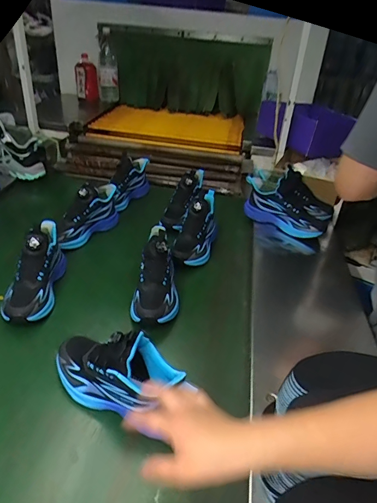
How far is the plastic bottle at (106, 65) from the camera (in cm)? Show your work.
Edge pixels: (105, 28), (112, 103)
Physical size ~ 32.4 cm
Apparent size = sqrt((112 - 105)**2 + (103 - 28)**2) = 75 px
Focal length ~ 370 px
Depth = focal length * physical size / apparent size = 370 * 32.4 / 75 = 159.8 cm
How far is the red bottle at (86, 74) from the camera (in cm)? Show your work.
Edge pixels: (83, 53), (88, 101)
Physical size ~ 20.4 cm
Apparent size = sqrt((88 - 83)**2 + (101 - 53)**2) = 48 px
Depth = focal length * physical size / apparent size = 370 * 20.4 / 48 = 157.2 cm
